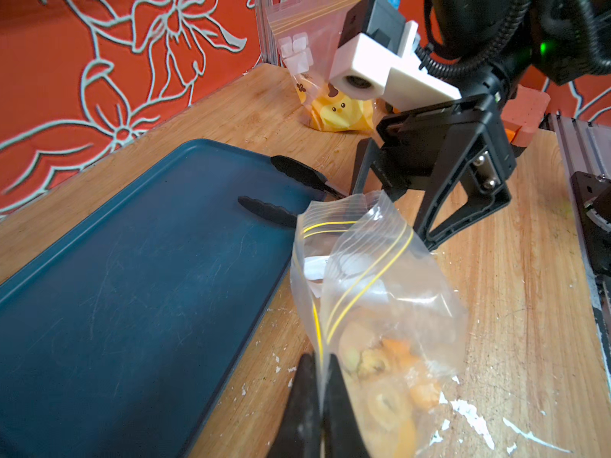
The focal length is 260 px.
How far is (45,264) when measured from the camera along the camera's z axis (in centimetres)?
31.9

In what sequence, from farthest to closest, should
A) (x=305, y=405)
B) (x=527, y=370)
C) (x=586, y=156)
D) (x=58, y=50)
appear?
(x=586, y=156) → (x=58, y=50) → (x=527, y=370) → (x=305, y=405)

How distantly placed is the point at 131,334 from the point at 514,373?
368 millimetres

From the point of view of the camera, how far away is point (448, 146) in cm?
15.7

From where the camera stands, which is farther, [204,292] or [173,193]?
[173,193]

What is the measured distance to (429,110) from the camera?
0.177m

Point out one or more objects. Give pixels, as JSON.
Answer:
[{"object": "resealable bag", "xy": [371, 277]}]

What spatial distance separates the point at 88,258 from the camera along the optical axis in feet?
1.061

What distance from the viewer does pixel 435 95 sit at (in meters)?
0.165

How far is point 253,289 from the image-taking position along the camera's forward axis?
0.290 m

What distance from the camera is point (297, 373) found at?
85 millimetres

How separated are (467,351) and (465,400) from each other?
0.140ft

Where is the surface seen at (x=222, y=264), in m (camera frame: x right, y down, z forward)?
(-0.097, 0.038, 0.311)

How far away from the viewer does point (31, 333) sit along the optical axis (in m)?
0.271

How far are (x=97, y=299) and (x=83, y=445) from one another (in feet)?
0.407

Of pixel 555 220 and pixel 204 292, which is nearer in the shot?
pixel 204 292

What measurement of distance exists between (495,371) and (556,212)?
0.267 meters

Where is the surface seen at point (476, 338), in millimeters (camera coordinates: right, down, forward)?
(175, 104, 253)
